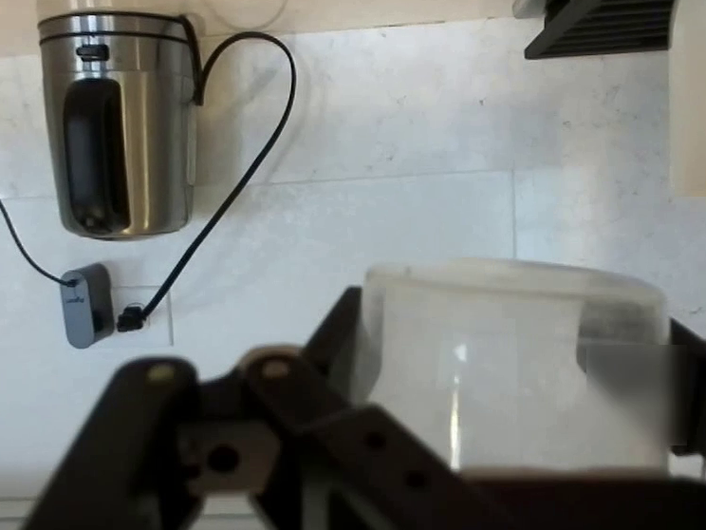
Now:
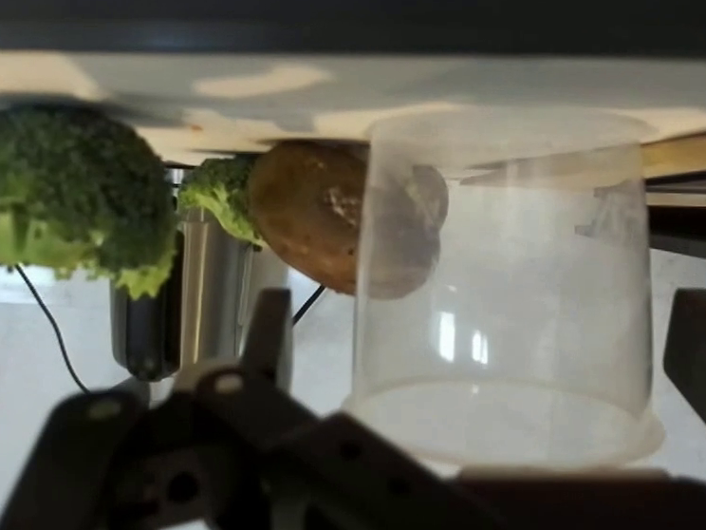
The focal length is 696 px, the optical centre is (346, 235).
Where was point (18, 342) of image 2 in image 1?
out of view
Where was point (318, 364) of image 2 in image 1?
[277, 232]
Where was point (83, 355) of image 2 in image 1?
[37, 248]
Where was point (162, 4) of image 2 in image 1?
out of view
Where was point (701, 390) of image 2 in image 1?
on the gripper
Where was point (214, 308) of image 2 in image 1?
[161, 163]
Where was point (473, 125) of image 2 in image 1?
out of view
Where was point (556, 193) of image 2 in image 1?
out of view
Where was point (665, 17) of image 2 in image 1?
out of view
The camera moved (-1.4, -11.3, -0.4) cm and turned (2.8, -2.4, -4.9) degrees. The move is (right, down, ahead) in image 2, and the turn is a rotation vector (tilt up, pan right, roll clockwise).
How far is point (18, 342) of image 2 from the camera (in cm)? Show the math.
Match in image 1: out of view, so can't triangulate
Depth by eye ≈ 82.0 cm
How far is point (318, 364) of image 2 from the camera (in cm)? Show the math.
Match in image 1: (277, 232)
Lens distortion: small
Corrected for the turn = (277, 232) rotated by (-2.8, 2.4, 4.9) degrees = (305, 261)
Shift in y = 261 − 364 = -103 px
Pixels from centre = 261 − 235 = 26 px
Depth = (focal length × move down − pixels from centre × move ahead) ÷ shift = (696 × (-11.3) − 26 × (-0.4)) ÷ (-103) = (-7864.8 − (-10.4)) ÷ (-103) = -7854.4 ÷ (-103) = 76.3 cm
